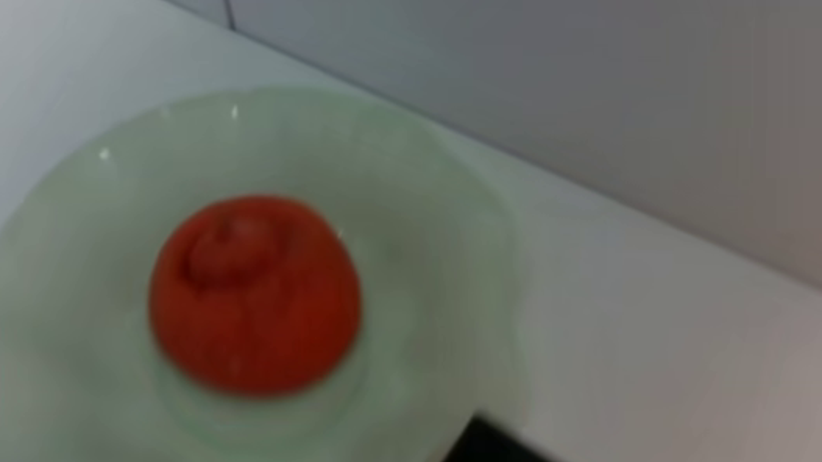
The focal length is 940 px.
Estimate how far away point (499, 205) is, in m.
0.440
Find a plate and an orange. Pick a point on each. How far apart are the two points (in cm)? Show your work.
Plate: at (42, 295), depth ≈ 38.6 cm
Orange: at (255, 292), depth ≈ 36.3 cm
Gap across the image ≈ 8.8 cm
Depth gap = 38.6 - 36.3 = 2.3 cm
Total distance = √(gap across the image² + depth gap²) = √(8.8² + 2.3²) = 9.1 cm
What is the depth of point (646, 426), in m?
0.372
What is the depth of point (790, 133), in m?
0.349
